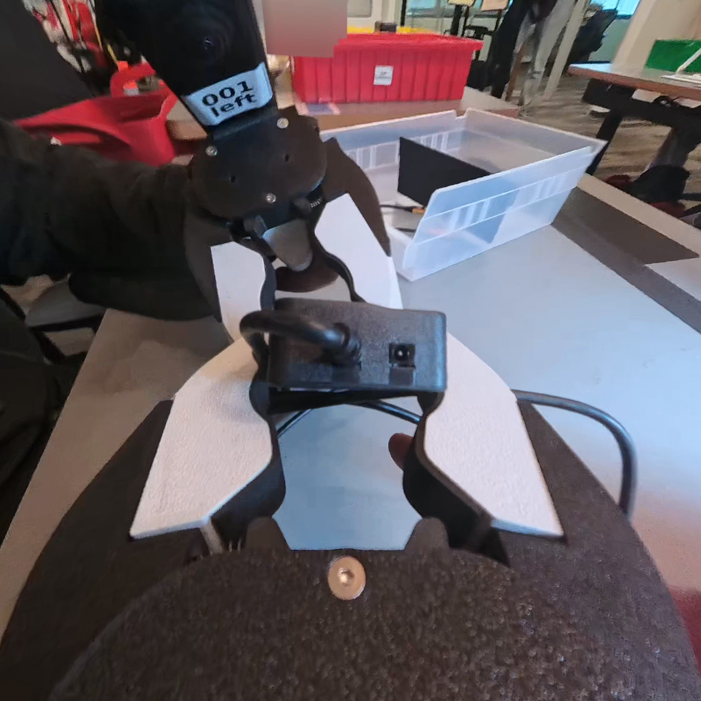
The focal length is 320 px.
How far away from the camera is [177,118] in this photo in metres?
0.609

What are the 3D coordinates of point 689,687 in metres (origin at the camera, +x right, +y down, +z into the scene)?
(0.045, 0.045, 0.042)

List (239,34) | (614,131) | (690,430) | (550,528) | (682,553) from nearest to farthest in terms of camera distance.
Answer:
1. (550,528)
2. (239,34)
3. (682,553)
4. (690,430)
5. (614,131)

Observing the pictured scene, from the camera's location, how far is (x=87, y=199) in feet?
0.941

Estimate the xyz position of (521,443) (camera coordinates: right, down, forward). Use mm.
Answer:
(41, 22, 77)

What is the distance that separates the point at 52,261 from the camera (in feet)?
1.011

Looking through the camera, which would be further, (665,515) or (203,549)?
(665,515)

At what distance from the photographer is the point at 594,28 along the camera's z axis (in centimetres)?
415.1

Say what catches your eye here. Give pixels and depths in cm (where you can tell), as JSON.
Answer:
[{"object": "red crate", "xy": [378, 71], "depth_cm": 70.5}, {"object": "hub", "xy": [357, 351], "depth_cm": 7.5}, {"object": "grey table", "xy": [543, 343], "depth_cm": 29.7}, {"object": "clear plastic bin", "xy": [502, 203]}]

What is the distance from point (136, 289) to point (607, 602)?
0.371m

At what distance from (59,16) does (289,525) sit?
4668 millimetres

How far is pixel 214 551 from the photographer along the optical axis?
0.208ft

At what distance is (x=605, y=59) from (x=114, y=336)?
6890mm

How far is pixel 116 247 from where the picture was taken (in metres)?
0.309

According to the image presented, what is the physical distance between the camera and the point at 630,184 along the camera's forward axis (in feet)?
5.792

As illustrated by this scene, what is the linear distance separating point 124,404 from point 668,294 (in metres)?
0.539

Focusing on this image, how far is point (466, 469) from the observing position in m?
0.071

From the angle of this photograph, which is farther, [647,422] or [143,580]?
[647,422]
